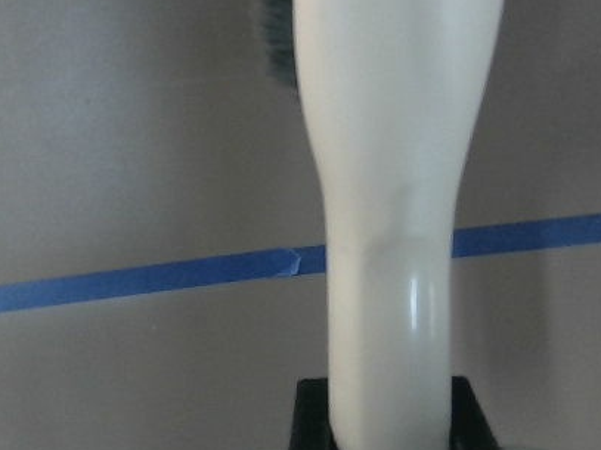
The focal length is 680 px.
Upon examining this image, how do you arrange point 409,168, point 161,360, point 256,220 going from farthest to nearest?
1. point 161,360
2. point 256,220
3. point 409,168

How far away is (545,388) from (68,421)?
169 millimetres

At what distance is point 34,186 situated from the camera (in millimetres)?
223

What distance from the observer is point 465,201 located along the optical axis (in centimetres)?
21.0

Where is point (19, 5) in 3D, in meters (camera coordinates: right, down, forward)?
(-0.083, -0.065, 0.202)

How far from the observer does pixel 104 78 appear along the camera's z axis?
0.208 m

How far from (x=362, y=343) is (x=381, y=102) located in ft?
0.151

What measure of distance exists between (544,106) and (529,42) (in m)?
0.020

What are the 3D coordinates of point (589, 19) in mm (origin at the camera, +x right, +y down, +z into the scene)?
(82, -58, 187)

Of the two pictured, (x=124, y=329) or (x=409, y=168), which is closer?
(x=409, y=168)

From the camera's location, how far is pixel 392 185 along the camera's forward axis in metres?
0.128

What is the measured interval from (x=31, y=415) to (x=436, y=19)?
0.694 ft

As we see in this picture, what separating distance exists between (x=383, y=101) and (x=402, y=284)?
0.115 feet

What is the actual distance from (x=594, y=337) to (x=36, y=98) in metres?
0.193

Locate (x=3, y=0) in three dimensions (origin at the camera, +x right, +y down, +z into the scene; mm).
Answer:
(-88, -66, 202)

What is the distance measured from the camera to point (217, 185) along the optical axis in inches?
8.55

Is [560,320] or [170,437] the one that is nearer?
[560,320]

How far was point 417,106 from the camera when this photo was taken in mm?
123

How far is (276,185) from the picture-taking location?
0.215m

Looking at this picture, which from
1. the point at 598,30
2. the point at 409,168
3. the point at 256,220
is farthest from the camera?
the point at 256,220

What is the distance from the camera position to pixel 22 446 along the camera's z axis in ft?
0.860

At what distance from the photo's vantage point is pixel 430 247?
132 millimetres
